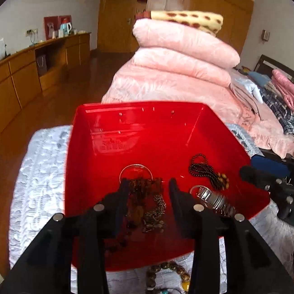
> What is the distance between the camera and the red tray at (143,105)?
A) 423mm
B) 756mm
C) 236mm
C) 236mm
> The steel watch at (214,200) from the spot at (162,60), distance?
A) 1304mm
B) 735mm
B) 735mm
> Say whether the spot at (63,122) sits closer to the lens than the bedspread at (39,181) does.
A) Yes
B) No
B) No
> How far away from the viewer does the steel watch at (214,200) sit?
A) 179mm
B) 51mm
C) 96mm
A) 179mm
